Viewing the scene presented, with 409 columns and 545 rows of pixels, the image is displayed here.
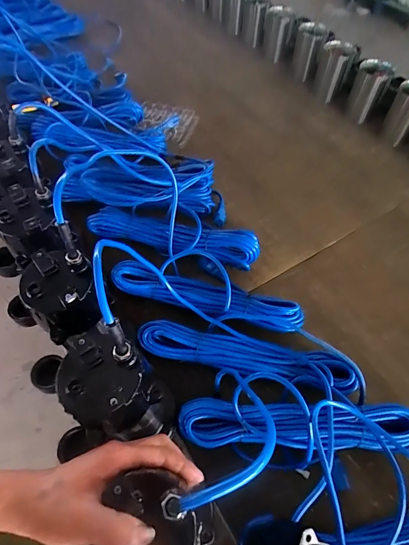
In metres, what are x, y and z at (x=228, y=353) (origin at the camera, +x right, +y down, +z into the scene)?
(0.039, 0.132, 0.543)

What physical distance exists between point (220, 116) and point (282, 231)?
484 mm

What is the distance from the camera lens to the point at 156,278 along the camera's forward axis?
620 mm

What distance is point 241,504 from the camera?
476mm

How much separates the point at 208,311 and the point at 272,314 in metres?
0.109

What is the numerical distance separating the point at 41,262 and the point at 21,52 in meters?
0.766

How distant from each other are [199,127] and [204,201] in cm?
34.8

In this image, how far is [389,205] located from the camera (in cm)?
80.4

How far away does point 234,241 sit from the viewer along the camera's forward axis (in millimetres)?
638

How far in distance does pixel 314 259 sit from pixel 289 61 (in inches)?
33.41

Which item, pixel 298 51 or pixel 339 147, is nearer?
pixel 339 147

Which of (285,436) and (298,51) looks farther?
(298,51)

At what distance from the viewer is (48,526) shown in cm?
25.7

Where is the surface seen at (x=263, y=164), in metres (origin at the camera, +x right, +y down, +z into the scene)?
(0.147, -0.269, 0.833)

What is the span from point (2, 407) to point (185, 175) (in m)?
1.173

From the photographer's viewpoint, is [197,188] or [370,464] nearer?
[370,464]

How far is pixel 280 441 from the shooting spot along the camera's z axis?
47.2 cm

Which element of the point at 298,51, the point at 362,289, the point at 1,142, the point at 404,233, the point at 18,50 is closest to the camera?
the point at 1,142

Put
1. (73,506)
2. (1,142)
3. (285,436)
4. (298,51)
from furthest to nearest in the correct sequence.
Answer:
(298,51)
(1,142)
(285,436)
(73,506)

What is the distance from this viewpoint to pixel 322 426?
1.561 feet

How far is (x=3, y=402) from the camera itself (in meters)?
1.298

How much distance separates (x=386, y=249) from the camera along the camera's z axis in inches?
28.66

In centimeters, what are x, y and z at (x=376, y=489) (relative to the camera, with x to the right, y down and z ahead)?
(24.7, 31.2, 48.0)
